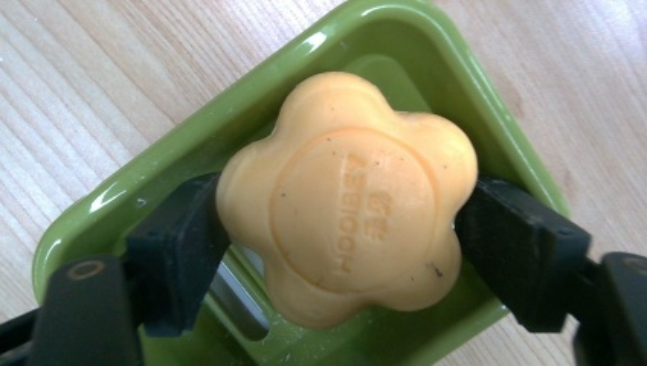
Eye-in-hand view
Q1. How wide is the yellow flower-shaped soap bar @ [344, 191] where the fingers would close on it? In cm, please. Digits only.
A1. 5.5

